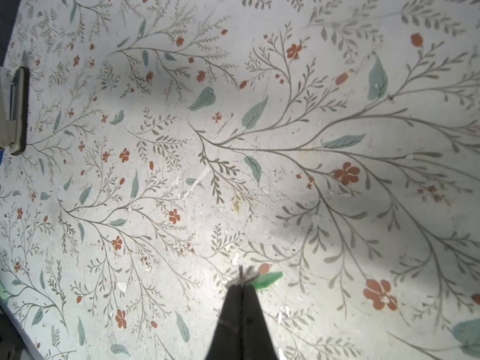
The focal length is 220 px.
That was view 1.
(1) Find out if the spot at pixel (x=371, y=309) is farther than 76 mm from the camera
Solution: Yes
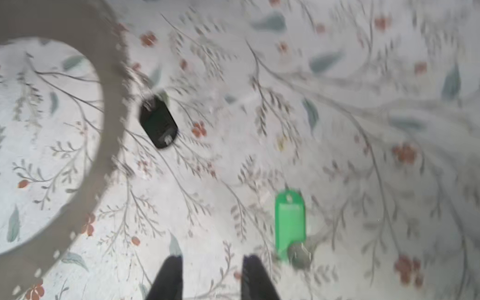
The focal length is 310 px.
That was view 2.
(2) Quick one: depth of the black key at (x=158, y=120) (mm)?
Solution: 274 mm
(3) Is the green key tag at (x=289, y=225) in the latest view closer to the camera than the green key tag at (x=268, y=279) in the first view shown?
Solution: No
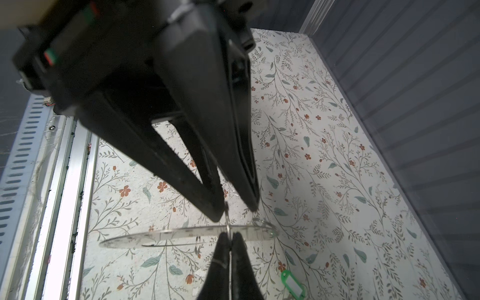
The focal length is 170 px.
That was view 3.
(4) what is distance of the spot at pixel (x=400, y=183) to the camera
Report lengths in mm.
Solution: 481 mm
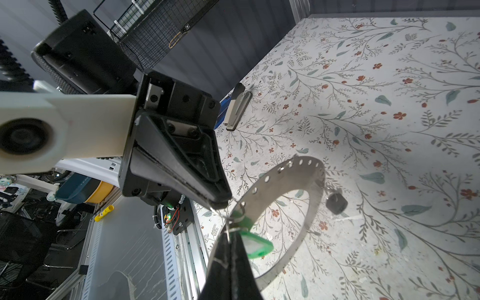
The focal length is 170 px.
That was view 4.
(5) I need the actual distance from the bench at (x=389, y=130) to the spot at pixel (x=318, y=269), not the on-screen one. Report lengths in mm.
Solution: 263 mm
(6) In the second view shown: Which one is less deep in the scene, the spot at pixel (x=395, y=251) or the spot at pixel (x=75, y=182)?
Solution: The spot at pixel (x=395, y=251)
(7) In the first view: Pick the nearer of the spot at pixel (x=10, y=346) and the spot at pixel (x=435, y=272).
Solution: The spot at pixel (x=435, y=272)
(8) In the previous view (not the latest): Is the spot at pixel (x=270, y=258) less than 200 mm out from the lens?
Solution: No
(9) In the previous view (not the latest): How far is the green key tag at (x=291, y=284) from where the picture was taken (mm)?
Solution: 298 mm
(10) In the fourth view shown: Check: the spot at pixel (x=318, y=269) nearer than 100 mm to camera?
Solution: No
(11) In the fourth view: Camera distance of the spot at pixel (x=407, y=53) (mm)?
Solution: 360 mm
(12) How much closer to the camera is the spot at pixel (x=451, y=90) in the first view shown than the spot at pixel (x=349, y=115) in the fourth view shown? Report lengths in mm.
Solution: 226 mm
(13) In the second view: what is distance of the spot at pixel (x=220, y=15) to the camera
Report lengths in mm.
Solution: 289 mm
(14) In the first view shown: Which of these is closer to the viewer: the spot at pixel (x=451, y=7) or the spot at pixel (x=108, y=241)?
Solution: The spot at pixel (x=451, y=7)
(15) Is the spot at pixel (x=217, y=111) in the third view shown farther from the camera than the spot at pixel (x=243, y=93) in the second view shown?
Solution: No
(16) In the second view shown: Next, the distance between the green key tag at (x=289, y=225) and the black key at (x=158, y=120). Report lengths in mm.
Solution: 136 mm
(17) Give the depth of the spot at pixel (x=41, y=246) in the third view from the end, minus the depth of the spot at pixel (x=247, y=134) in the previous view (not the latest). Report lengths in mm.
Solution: 176 mm
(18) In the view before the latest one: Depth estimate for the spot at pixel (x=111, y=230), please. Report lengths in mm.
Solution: 279 mm
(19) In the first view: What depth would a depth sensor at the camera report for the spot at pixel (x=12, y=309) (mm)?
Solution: 351 mm
